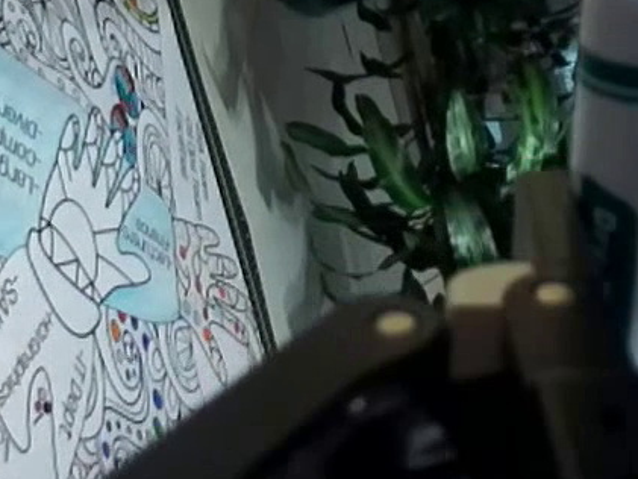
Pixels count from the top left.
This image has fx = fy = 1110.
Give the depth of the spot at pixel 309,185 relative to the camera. 277 cm
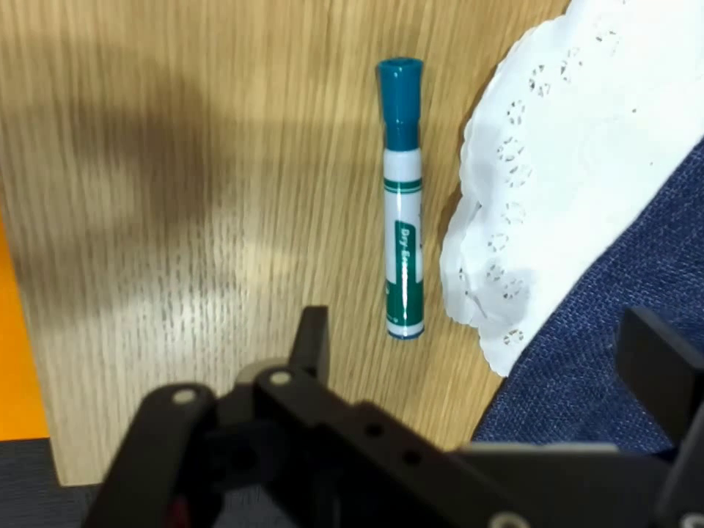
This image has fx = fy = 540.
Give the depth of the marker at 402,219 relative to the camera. 23 cm
